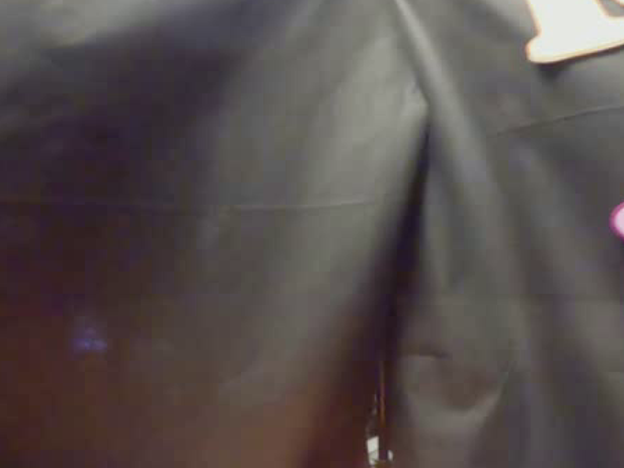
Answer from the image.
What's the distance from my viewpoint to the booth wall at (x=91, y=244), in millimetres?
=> 451 millimetres
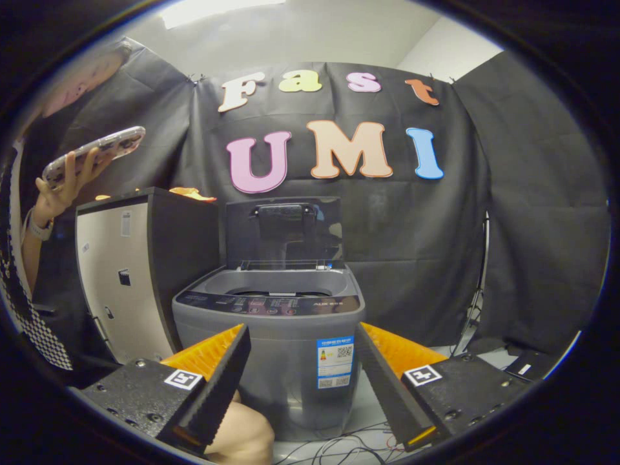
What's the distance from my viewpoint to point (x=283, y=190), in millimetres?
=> 876 millimetres
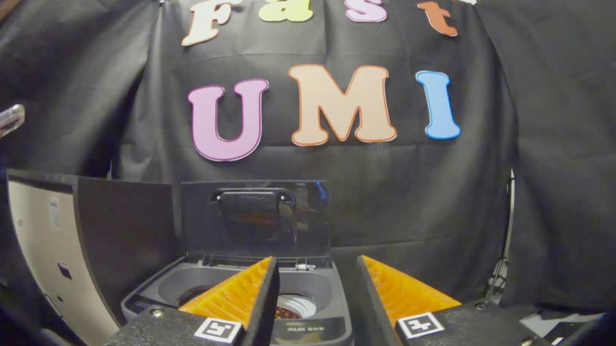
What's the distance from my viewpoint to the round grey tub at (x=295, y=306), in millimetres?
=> 484 millimetres
